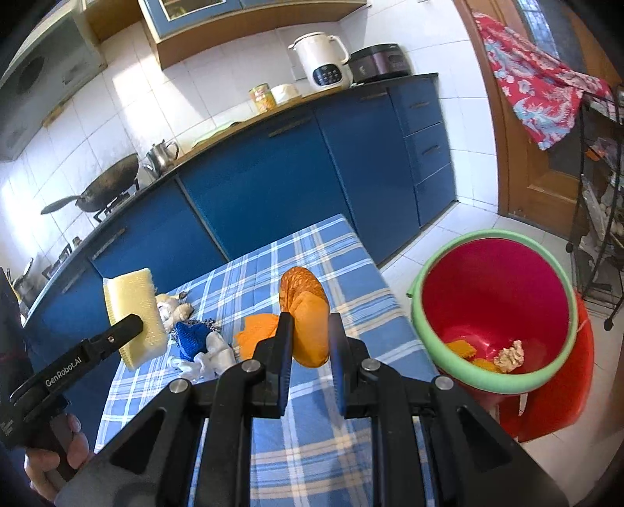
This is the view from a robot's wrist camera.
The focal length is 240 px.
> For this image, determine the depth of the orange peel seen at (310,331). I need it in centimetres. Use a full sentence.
The camera sees the orange peel seen at (310,331) at a depth of 12.5 cm.
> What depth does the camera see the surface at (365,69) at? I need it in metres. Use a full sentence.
Relative to the camera, the surface at (365,69) sits at a depth of 0.909 m.
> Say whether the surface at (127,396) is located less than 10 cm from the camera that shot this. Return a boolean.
False
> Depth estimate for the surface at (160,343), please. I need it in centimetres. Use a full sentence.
The camera sees the surface at (160,343) at a depth of 17.4 cm.
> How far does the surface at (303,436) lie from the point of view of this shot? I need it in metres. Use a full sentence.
From the lens, the surface at (303,436) is about 0.174 m away.
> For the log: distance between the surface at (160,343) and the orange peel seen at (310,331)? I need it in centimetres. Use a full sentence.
The estimated distance from the orange peel seen at (310,331) to the surface at (160,343) is 14.8 cm.
